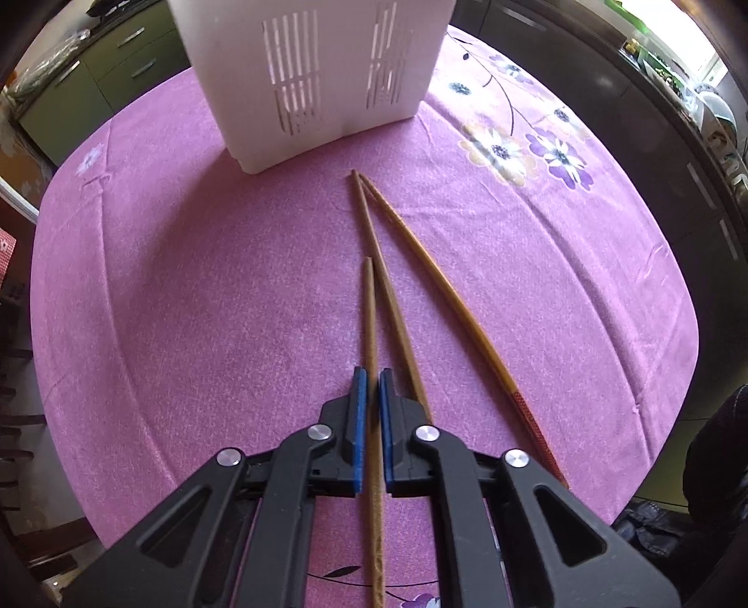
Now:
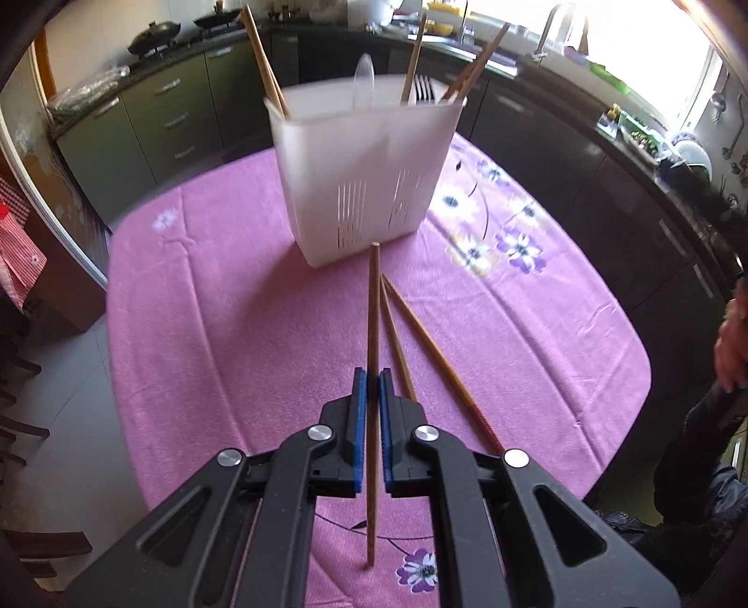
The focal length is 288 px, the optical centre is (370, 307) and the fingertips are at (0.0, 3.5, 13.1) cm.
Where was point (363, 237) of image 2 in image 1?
[326, 120]
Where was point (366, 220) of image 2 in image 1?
[328, 92]
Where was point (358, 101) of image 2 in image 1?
out of view
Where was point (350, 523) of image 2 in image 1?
[323, 571]
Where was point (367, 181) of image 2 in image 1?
[317, 14]
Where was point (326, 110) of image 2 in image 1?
out of view
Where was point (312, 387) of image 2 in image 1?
[242, 371]
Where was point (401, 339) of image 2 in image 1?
[394, 281]
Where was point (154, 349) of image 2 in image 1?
[64, 326]
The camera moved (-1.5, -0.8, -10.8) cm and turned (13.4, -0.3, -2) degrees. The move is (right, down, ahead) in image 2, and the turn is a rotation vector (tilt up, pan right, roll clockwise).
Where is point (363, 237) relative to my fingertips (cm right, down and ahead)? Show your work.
Match in image 1: (326, 120)
Lens distortion: too large to triangulate
Depth by eye: about 27.1 cm
Right of the camera = (x - centre x) * depth / focal length = (363 - 370) * 27.1 / 288 = -0.7 cm
Down from the camera = (y - centre y) * depth / focal length = (237 - 307) * 27.1 / 288 = -6.6 cm
From the fingertips = (right, down, depth) - fingertips = (-0.7, -6.6, 27.1) - (0.0, 3.5, 13.1) = (-0.7, -10.1, 14.0) cm
Is that point where the fingertips would close? no
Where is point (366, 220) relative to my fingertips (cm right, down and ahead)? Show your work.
Match in image 1: (328, 92)
Lens distortion: too large to triangulate
Depth by eye: about 25.0 cm
Right of the camera: about -0.4 cm
Down from the camera: about -7.7 cm
From the fingertips = (right, down, depth) - fingertips = (-0.4, -7.7, 25.0) - (0.0, 3.5, 13.1) = (-0.4, -11.2, 11.9) cm
Is that point where the fingertips would close? no
